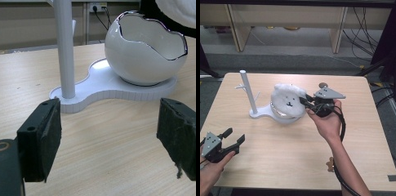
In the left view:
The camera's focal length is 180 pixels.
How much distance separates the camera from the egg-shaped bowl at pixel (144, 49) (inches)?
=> approx. 9.5 inches
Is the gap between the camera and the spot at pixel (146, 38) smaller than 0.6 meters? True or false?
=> true
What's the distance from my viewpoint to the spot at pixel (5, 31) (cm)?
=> approx. 142.1 centimeters
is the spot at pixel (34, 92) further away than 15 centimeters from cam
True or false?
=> true
